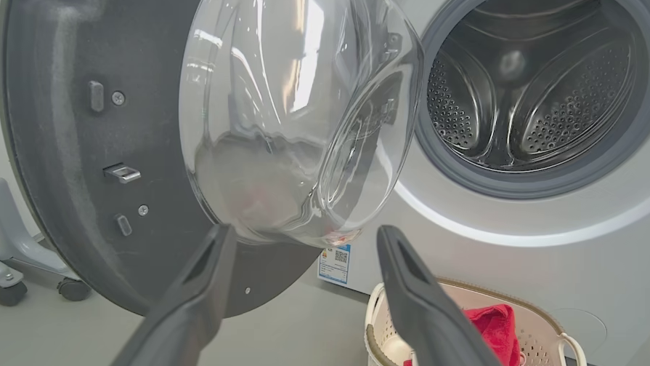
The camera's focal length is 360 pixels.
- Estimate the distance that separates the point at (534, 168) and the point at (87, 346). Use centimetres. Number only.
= 74.8
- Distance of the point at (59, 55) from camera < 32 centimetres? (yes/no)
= yes
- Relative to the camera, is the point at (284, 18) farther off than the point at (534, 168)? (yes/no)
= no
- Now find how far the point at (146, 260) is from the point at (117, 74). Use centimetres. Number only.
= 11.8
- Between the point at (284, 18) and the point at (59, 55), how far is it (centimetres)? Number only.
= 13.4
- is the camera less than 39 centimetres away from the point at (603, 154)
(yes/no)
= no
